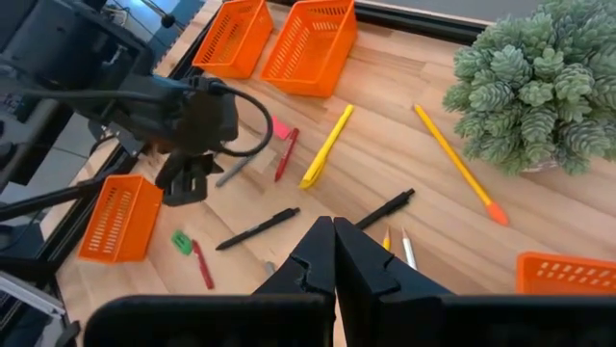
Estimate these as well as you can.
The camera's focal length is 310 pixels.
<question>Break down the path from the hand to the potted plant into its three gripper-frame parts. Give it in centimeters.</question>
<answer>In the tool frame, the potted plant is offset from the fingertips by 15 cm to the right, 3 cm up and 13 cm forward.</answer>
